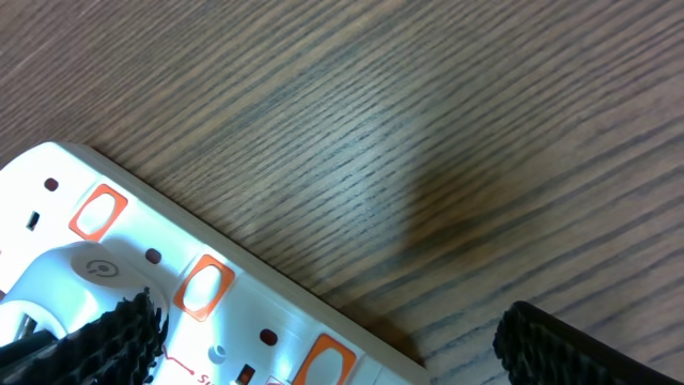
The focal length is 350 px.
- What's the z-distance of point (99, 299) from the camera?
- 10.4 centimetres.
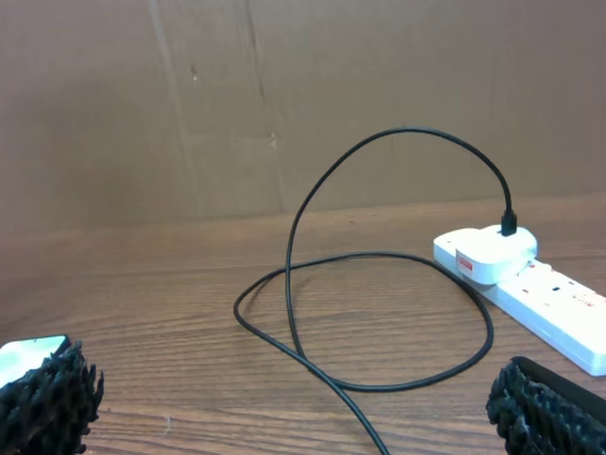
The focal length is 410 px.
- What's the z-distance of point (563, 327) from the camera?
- 31.5 centimetres.
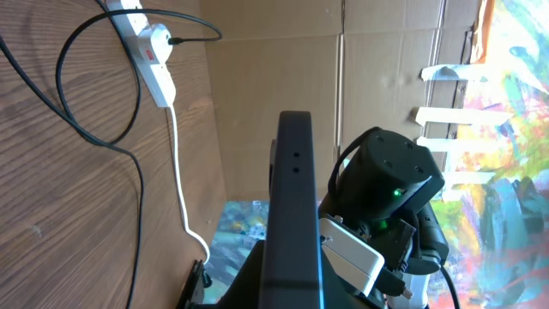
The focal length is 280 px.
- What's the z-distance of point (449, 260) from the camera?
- 123.7 centimetres.
